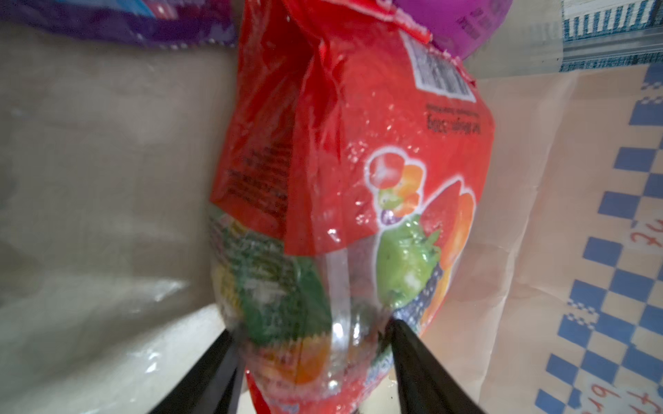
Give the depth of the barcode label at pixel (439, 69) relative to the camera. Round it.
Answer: 8 centimeters
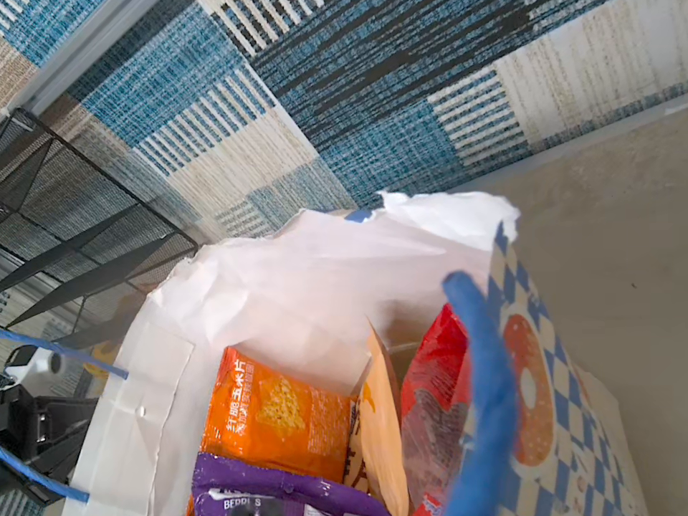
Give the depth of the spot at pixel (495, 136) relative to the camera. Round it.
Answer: 59 centimeters
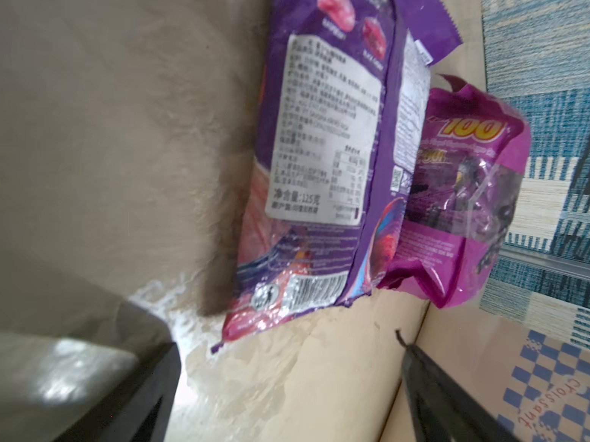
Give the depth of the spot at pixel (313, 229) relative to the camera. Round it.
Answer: 9 centimeters
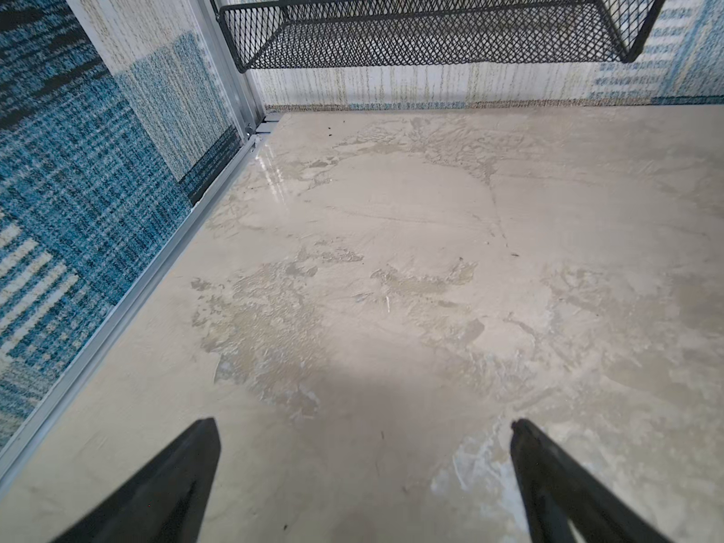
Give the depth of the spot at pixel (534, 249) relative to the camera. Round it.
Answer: 22 centimeters
